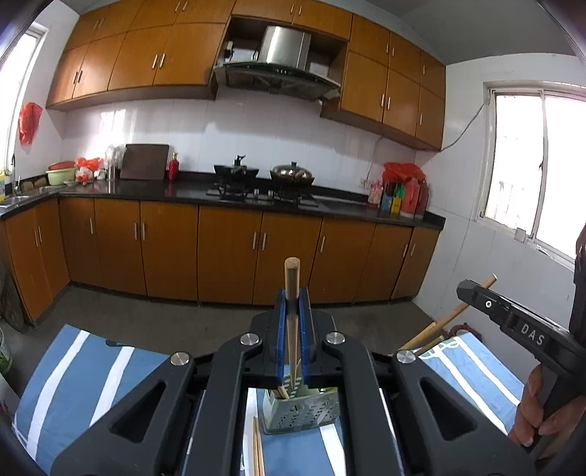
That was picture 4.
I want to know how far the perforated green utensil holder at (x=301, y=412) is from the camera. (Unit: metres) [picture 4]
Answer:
0.25 metres
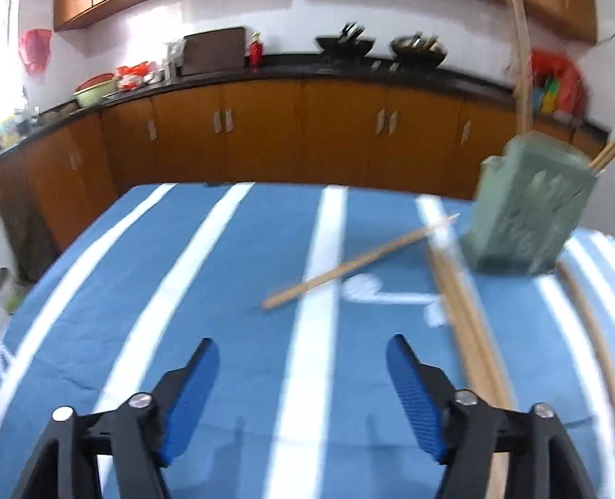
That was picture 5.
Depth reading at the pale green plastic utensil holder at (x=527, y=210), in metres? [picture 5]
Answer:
0.21 metres
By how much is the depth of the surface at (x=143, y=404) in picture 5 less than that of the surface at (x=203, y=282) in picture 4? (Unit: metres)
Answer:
1.32 metres
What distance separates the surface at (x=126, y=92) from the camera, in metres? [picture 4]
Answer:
1.04 metres
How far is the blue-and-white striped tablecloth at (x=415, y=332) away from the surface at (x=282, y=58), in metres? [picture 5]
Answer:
1.81 metres
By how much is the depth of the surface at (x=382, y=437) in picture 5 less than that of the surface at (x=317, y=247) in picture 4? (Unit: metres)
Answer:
1.34 metres
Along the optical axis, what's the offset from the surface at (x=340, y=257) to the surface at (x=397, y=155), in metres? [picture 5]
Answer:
1.04 metres
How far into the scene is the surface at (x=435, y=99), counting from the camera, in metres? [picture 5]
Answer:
1.14 metres
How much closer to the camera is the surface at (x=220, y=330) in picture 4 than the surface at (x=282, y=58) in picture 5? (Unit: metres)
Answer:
0.23 metres
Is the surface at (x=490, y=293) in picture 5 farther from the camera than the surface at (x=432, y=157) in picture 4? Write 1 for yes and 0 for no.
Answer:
0
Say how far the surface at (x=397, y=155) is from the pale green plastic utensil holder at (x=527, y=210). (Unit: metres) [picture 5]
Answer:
1.22 metres
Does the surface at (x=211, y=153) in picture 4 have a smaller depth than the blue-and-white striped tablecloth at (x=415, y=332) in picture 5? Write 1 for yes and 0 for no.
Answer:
0
